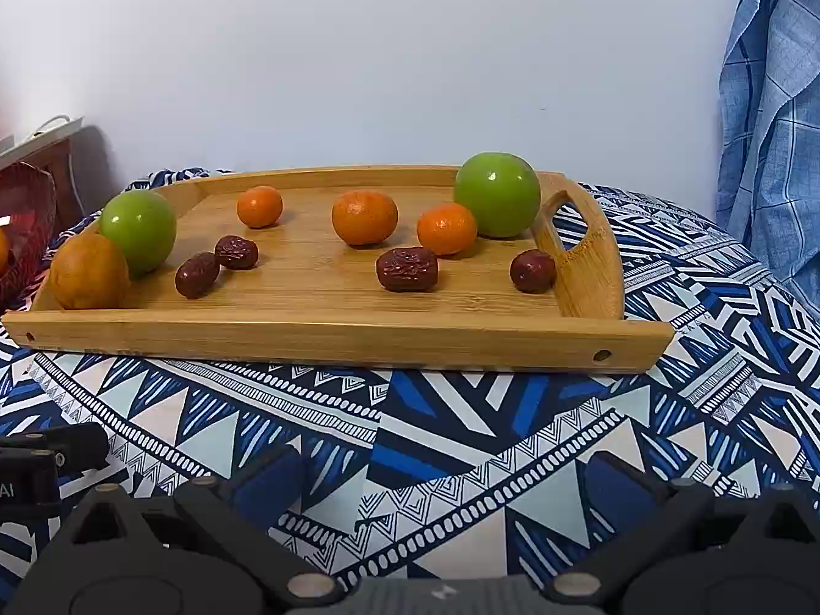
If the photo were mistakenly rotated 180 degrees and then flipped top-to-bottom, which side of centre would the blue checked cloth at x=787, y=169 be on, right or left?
Left.
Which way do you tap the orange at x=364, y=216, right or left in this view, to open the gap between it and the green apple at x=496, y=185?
Left.
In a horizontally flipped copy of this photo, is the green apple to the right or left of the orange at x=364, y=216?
Left.
